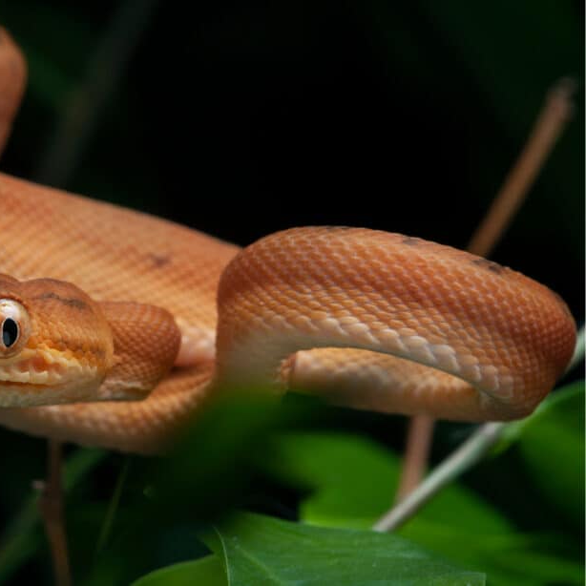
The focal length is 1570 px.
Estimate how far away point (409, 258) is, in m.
0.144
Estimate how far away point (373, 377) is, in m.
0.162
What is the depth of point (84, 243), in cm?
18.1
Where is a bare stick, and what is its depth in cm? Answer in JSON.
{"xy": [491, 240], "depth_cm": 20.5}
